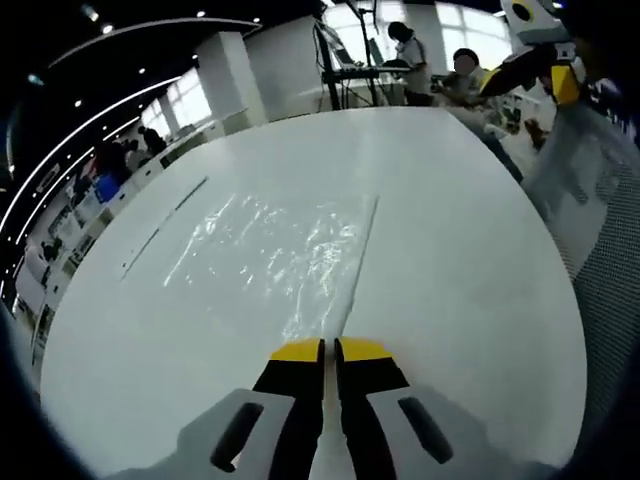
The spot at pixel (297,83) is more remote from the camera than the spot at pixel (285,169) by 334 cm.
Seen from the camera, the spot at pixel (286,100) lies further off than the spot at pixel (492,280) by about 388 cm.
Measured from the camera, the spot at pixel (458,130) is 36 cm away.
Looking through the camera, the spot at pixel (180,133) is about 306 cm away.
